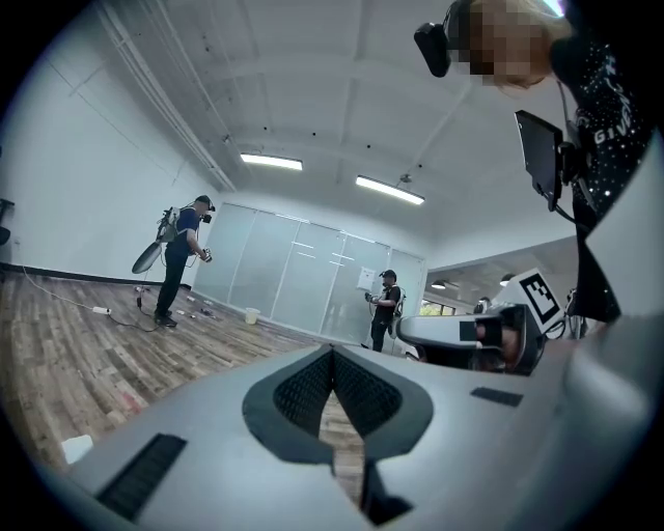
Which of these is closer to the viewer: pixel (x=332, y=182) or pixel (x=197, y=341)?
Pixel (x=197, y=341)
Which of these is closer to the viewer: pixel (x=244, y=166) or pixel (x=364, y=137)?
Pixel (x=364, y=137)
Which of these is closer to the viewer: pixel (x=366, y=286) or pixel (x=364, y=141)?
Pixel (x=364, y=141)
Can you measure pixel (x=364, y=141) to pixel (x=364, y=137)?
About 0.10 m
